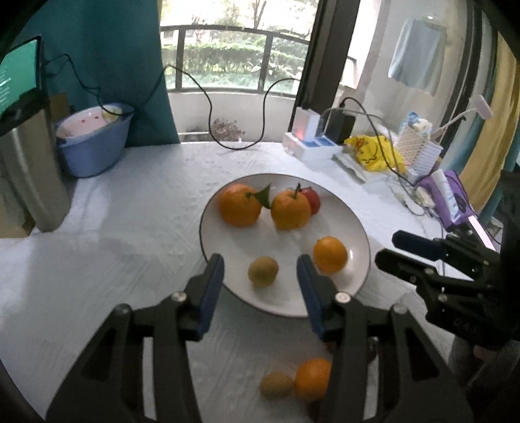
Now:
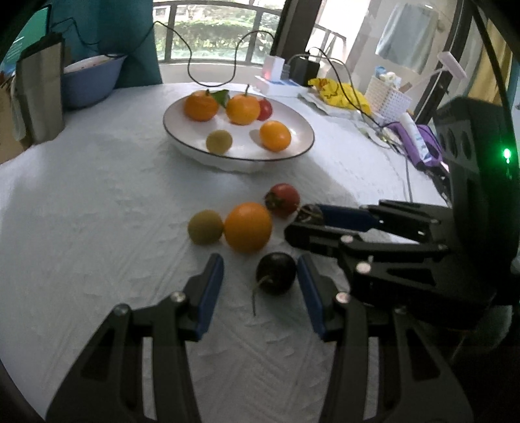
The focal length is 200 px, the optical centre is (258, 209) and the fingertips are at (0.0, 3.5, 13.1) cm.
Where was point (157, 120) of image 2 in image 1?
[182, 213]
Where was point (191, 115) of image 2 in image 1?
[230, 221]
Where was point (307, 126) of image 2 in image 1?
[361, 231]
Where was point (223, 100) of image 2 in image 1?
[267, 200]
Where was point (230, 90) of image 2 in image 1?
[270, 178]
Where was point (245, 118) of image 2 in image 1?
[293, 224]
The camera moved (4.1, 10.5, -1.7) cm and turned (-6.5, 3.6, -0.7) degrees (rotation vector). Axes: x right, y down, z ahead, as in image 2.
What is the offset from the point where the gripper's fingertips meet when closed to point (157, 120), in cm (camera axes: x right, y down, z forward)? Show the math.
Same point in image 1: (182, 213)
Lens distortion: too large to triangulate
Estimated depth: about 22.4 cm
Right of the camera: about -13.6 cm
Down from the camera: about -12.0 cm
From the fingertips = (right, down, depth) - fingertips = (-13.6, -12.0, 22.4) - (0.0, 3.5, 13.1) = (-13.6, -15.5, 9.3) cm
Would the fingertips close on that exact spot? no
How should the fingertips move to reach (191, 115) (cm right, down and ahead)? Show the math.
Same point in image 1: (230, 221)
Lens distortion: too large to triangulate
Estimated depth: about 21.9 cm
Right of the camera: about -8.3 cm
Down from the camera: about -11.7 cm
From the fingertips = (right, down, depth) - fingertips = (-8.3, -11.7, 21.9) - (0.0, 3.5, 13.1) = (-8.3, -15.2, 8.8) cm
Would the fingertips close on that exact spot? no
